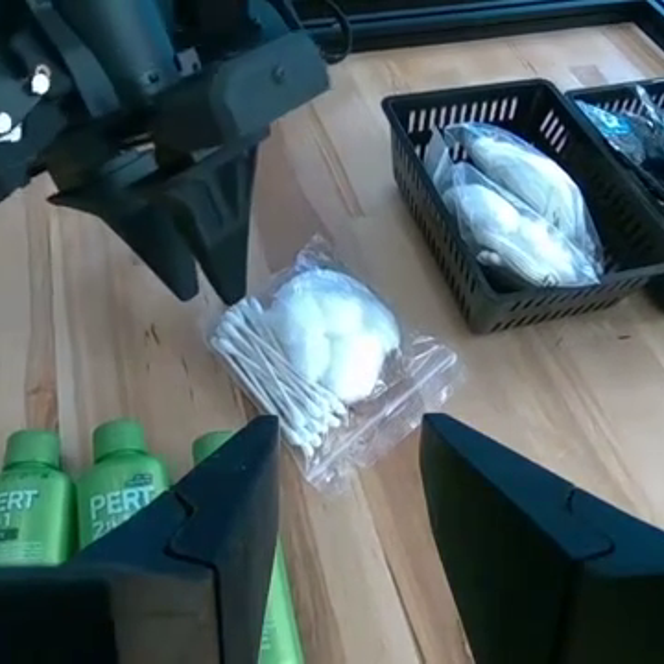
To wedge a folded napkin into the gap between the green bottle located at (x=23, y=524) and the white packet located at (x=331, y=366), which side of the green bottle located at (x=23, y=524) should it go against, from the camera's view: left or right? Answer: right
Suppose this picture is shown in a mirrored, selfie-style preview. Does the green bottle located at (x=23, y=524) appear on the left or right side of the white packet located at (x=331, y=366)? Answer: right
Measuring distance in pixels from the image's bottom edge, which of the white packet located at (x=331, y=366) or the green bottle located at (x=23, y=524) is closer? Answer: the green bottle
